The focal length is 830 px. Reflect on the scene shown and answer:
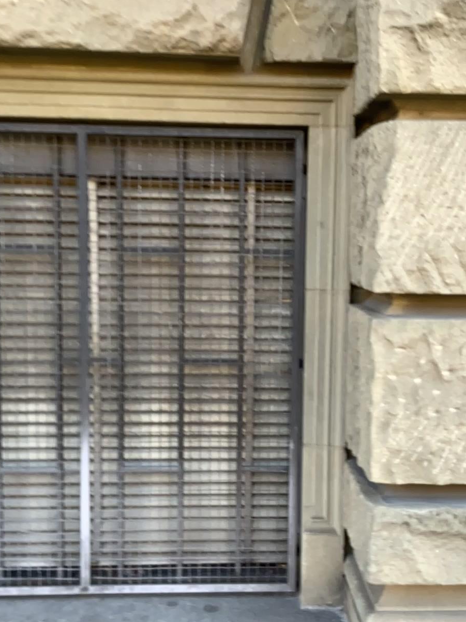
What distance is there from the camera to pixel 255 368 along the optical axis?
9.08 ft

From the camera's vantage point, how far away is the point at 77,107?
2.56m

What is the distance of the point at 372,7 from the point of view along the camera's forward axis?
2128 millimetres

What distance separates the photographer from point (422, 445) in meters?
2.16

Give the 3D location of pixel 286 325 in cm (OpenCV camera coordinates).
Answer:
(18, 5, 274)

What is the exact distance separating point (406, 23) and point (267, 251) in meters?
0.90

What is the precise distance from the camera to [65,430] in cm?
281

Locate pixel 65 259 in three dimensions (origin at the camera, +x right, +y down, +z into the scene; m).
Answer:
(-0.54, -0.17, 2.74)

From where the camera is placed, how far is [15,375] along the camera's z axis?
9.15 feet

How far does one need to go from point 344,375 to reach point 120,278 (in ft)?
2.63

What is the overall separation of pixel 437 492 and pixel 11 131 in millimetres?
1691

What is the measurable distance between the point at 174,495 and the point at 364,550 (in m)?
0.76

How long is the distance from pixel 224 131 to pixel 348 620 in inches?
61.5

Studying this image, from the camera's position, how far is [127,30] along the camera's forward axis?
2396mm

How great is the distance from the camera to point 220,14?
7.81ft

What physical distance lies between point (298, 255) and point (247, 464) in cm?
73

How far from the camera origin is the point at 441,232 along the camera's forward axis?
2.11 m

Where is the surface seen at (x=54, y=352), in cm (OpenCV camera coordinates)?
(-59, 14, 278)

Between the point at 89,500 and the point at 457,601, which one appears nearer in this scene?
the point at 457,601
